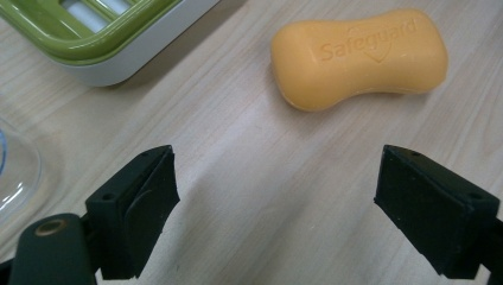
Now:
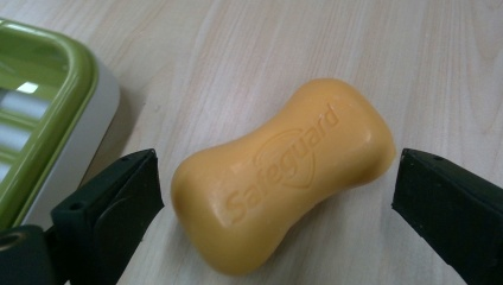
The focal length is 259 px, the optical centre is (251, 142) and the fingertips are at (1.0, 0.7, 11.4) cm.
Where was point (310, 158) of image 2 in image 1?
[388, 44]
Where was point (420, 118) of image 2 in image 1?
[467, 79]
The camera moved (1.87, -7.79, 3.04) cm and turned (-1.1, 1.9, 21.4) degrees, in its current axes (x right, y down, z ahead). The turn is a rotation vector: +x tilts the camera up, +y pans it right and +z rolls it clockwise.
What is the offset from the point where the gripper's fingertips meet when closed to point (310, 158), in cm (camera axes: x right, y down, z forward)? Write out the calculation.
Same point in image 1: (388, 44)
Lens distortion: small
With the camera's turn undone = (388, 44) rotated by (1.1, -1.9, -21.4) degrees = (333, -2)
Disparity in y = -2 - 158 = -160 px
Pixels from centre = -2 - 142 = -144 px
Depth = (focal length · move down - pixels from centre · move ahead) / disparity = (259 · (-7.79) - (-144) · 3.04) / (-160) = (-2017.61 - (-437.76)) / (-160) = -1579.85 / (-160) = 9.9 cm
Right of the camera = (x - centre x) · depth / focal length = (310 - 251) · 9.9 / 259 = 2.3 cm
Down from the camera = (y - centre y) · depth / focal length = (158 - 142) · 9.9 / 259 = 0.6 cm
From the fingertips = (right, down, depth) - fingertips = (2.3, 0.6, 9.9) - (1.0, 0.7, 11.4) = (1.3, -0.1, -1.5) cm
Would the fingertips close on that exact spot? yes
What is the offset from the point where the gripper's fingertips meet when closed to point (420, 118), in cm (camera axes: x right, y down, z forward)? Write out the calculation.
Same point in image 1: (467, 79)
Lens distortion: small
With the camera's turn undone = (467, 79) rotated by (1.1, -1.9, -21.4) degrees = (417, 4)
Disparity in y = 4 - 118 = -114 px
Pixels from centre = 4 - 142 = -138 px
Depth = (focal length · move down - pixels from centre · move ahead) / disparity = (259 · (-7.79) - (-138) · 3.04) / (-114) = (-2017.61 - (-419.52)) / (-114) = -1598.09 / (-114) = 14.0 cm
Right of the camera = (x - centre x) · depth / focal length = (420 - 251) · 14.0 / 259 = 9.1 cm
Down from the camera = (y - centre y) · depth / focal length = (118 - 142) · 14.0 / 259 = -1.3 cm
From the fingertips = (right, down, depth) - fingertips = (9.1, -1.3, 14.0) - (1.0, 0.7, 11.4) = (8.1, -2.0, 2.6) cm
Would the fingertips close on that exact spot? no
